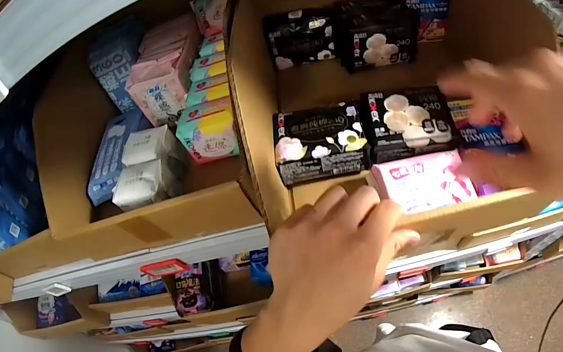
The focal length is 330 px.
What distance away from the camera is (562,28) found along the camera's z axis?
427mm

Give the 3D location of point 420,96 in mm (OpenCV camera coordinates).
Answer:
(165, -102, 369)

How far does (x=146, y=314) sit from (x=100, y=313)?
0.556 feet

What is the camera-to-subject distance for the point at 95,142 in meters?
0.493

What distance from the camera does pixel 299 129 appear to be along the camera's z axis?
14.81 inches

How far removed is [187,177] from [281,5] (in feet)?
0.960

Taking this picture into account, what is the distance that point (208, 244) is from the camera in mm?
420

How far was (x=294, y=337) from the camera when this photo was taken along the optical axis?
0.237 metres

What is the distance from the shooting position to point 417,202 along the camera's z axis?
0.311 m

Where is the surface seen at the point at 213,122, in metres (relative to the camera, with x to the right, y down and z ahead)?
(-0.088, -0.067, 0.404)

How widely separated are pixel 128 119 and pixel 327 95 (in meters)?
0.324

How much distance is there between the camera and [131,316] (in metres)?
0.768

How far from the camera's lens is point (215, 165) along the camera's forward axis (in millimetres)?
458

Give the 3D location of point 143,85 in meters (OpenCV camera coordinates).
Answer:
(-0.214, -0.136, 0.448)

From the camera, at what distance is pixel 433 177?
1.053ft

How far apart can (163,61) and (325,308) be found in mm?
414
